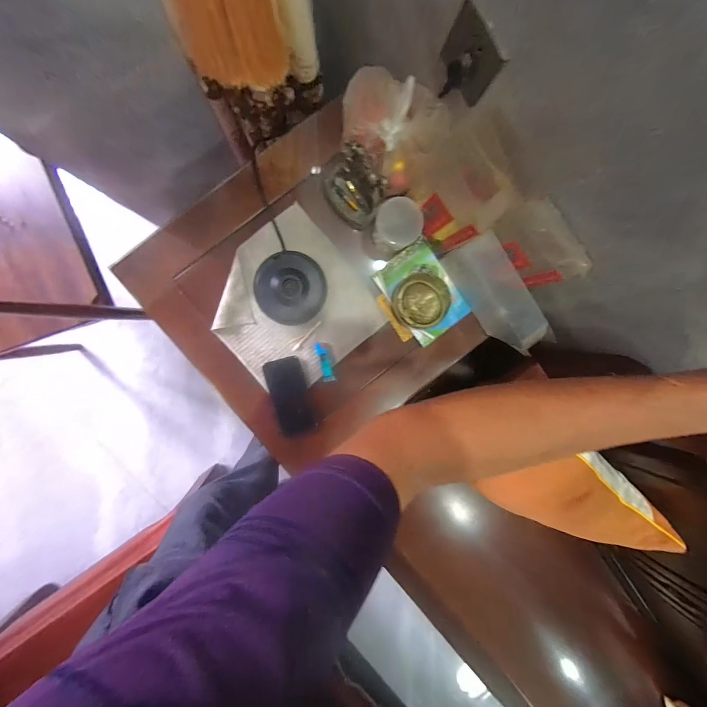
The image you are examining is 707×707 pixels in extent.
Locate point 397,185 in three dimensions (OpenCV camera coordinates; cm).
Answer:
(7.7, -29.4, 53.0)

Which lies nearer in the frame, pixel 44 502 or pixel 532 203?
pixel 532 203

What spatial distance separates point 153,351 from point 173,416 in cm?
25.9

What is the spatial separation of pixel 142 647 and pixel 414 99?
65.3 centimetres

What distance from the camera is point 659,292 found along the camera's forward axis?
39.7cm

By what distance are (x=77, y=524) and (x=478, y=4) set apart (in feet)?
5.833

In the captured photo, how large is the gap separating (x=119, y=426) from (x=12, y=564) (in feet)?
2.156

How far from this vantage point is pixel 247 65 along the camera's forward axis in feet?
1.459

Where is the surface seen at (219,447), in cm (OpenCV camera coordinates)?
(-52.5, 36.9, 118.6)

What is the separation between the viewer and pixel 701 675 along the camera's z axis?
3.009 ft

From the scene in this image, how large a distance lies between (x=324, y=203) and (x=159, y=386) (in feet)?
3.171

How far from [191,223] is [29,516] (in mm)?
1358

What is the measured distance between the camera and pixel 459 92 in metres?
0.431

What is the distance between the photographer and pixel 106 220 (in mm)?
883

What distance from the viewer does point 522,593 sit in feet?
4.792

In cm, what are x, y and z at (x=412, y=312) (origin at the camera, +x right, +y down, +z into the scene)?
(10.8, -7.4, 55.2)

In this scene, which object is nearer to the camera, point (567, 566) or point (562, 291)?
point (562, 291)

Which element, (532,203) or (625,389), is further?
(532,203)

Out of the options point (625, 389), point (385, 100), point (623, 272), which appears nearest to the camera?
point (625, 389)

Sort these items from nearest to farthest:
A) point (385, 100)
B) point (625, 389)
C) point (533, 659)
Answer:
point (625, 389), point (385, 100), point (533, 659)

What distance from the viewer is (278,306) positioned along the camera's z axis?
0.584m

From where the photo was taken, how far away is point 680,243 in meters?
0.358

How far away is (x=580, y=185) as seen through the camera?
1.298 ft
